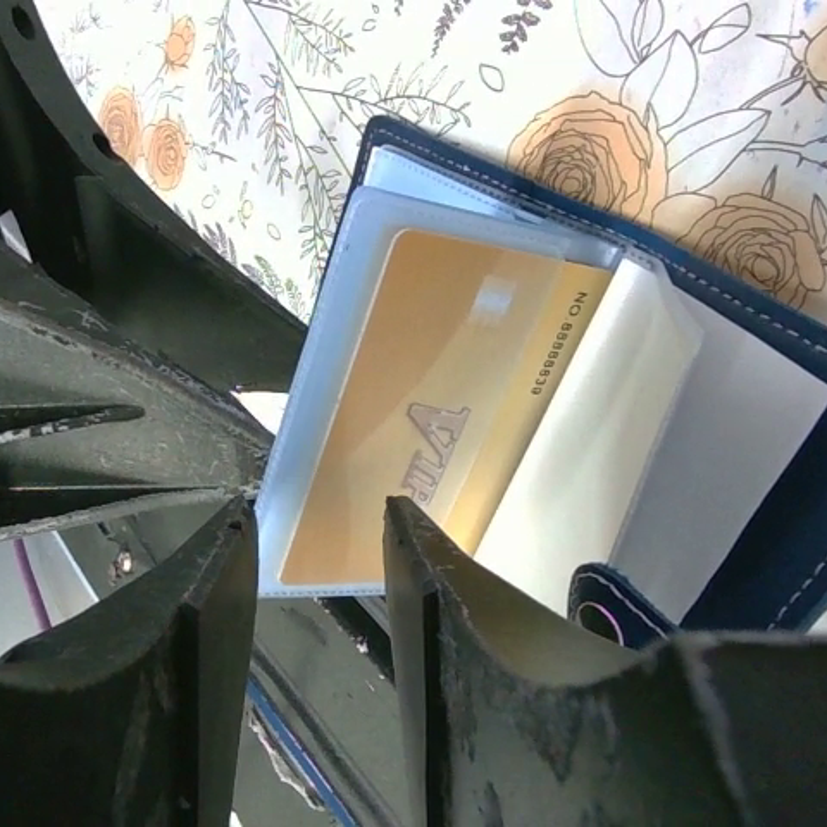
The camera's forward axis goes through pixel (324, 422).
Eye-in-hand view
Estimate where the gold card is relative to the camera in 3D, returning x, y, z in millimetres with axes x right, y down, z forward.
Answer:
(31, -21, 147)
